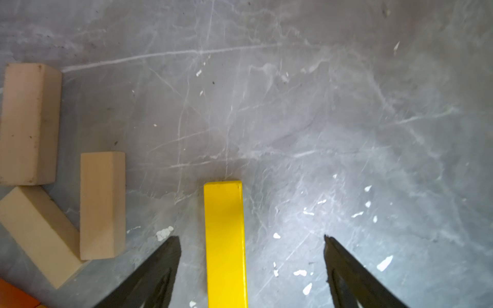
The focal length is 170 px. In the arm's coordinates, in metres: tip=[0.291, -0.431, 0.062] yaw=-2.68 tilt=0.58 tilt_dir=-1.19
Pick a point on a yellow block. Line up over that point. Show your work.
Yellow block: at (223, 194)
Going straight down, the gripper lands at: (245, 224)
Error right in the image ≈ -0.018 m
Error up in the image ≈ 0.022 m
Image right, in the arm's axes = (cos(yaw), sin(yaw)) = (cos(-2.68), sin(-2.68)) = (-0.895, -0.445)
Image up, in the arm's axes = (-sin(yaw), cos(yaw)) = (0.445, -0.895)
Move = error right × image right + error up × image up = -0.018 × (-0.895, -0.445) + 0.022 × (0.445, -0.895) = (0.026, -0.012) m
New position = tip + move = (0.291, -0.431) + (0.026, -0.012) = (0.317, -0.443) m
Length of the move = √(0.026² + (-0.012)²) = 0.029 m
Lined up to begin with (within 0.02 m)? 0.029 ≥ 0.02, so no
